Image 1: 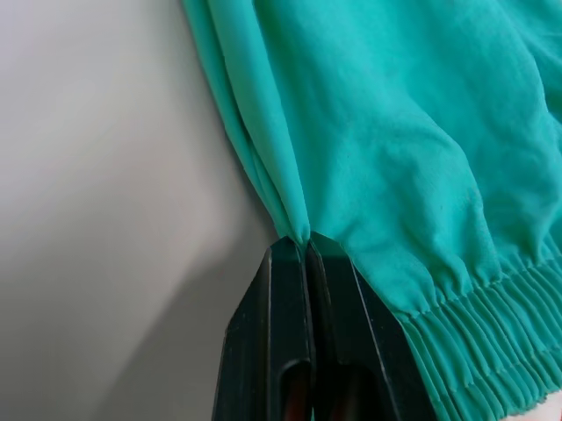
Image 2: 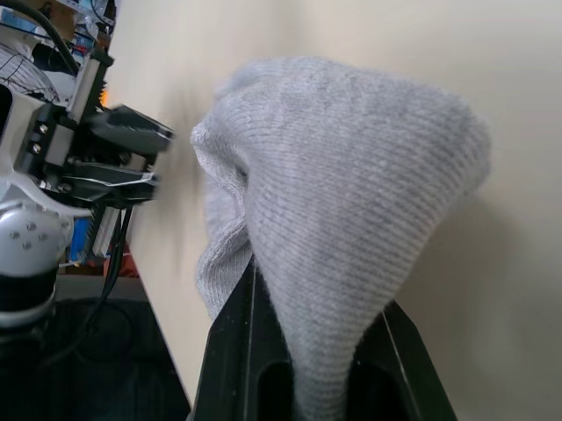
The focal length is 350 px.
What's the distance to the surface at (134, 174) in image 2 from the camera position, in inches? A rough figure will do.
The surface at (134, 174) in image 2 sits about 7 in away.
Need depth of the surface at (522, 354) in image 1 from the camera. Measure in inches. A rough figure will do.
Looks like 4 in.
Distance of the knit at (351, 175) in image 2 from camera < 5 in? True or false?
True.
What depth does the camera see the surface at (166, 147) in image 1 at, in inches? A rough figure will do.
The depth is 4 in.
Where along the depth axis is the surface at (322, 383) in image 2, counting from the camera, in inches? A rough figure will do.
The depth is 2 in.
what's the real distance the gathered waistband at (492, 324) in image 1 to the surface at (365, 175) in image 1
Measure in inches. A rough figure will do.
Roughly 2 in.
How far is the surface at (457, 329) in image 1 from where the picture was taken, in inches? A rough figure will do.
Around 4 in.
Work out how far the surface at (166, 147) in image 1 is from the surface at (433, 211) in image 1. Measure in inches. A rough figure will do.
Roughly 3 in.
